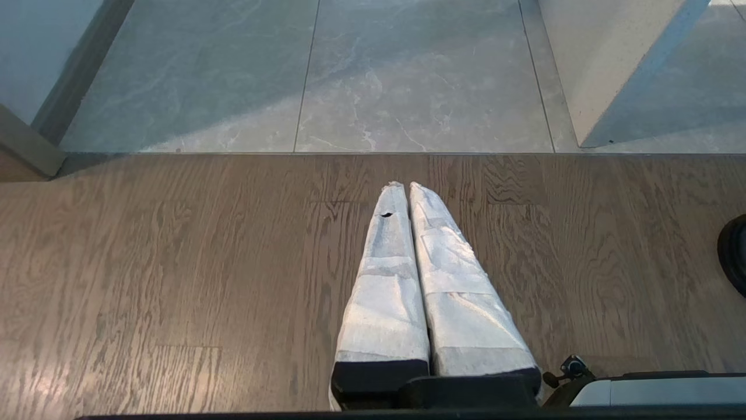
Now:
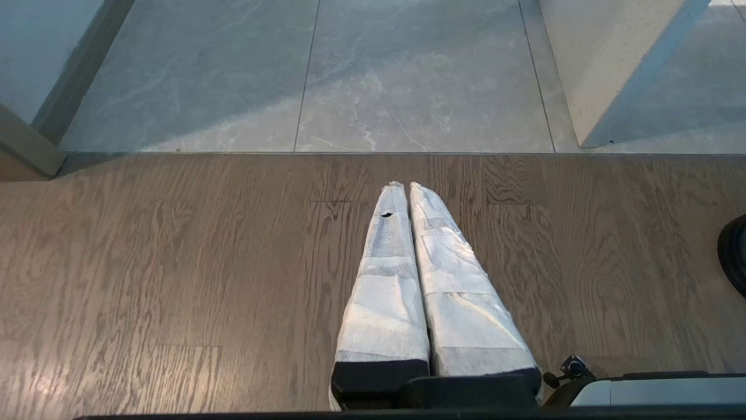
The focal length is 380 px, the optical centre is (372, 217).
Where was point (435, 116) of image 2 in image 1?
[434, 116]
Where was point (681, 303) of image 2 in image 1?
[680, 302]
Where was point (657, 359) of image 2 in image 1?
[656, 358]
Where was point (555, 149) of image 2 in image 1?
[554, 149]
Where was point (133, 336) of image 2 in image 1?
[133, 337]
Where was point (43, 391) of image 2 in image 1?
[43, 391]
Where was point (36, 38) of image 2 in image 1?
[35, 39]
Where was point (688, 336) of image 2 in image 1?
[688, 336]
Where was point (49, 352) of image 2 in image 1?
[49, 353]
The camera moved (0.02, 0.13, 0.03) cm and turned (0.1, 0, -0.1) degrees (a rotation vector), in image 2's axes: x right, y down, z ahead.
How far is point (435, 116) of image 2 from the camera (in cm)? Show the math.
Match in image 1: (434, 116)
Lens distortion: small
With the camera's turn undone = (434, 116) rotated by (-0.1, 0, 0.1) degrees = (434, 117)
Parallax in x = 434 − 435 = -1 px, too small to triangulate
Depth ≈ 94.8 cm
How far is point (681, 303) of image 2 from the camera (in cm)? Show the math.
Match in image 1: (680, 302)
Lens distortion: small
With the camera's turn undone = (680, 302) rotated by (-0.1, 0, 0.1) degrees = (680, 303)
Parallax in x = 680 − 681 = -1 px, too small to triangulate
Depth ≈ 71.4 cm
